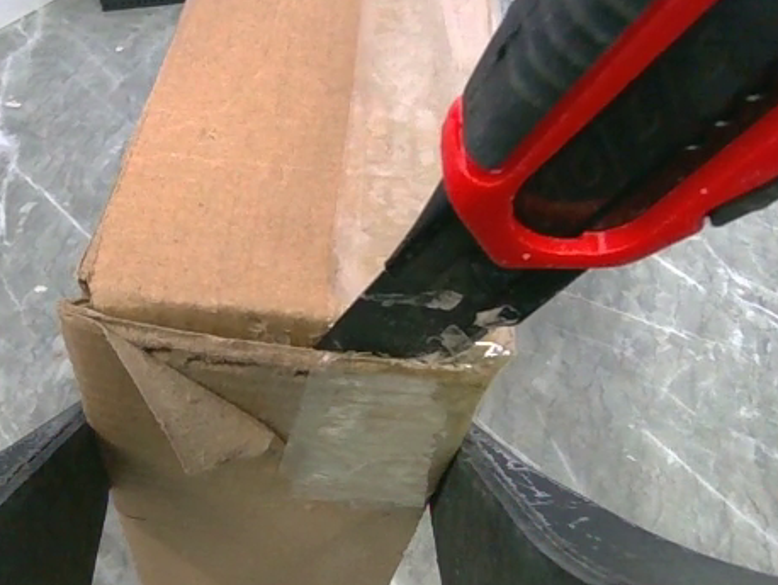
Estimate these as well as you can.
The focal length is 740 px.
Do you disagree or agree: the gripper isn't to the right of the red-and-black utility knife at column 721, row 51 in the wrist camera image. Return JSON. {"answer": "agree"}
If you faced the camera, which of your ears, right or left, would be farther from the red-and-black utility knife at column 721, row 51? Return JSON. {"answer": "right"}
